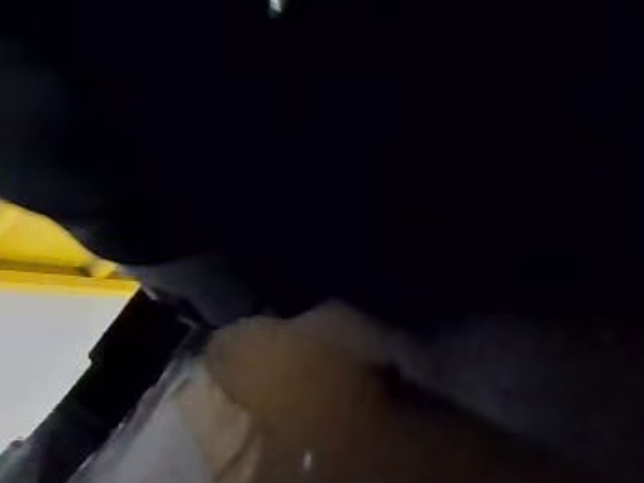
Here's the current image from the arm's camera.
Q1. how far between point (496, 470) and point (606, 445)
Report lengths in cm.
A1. 1.4 cm

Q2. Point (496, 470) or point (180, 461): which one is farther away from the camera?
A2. point (180, 461)

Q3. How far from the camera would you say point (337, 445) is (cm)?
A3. 9.0 cm

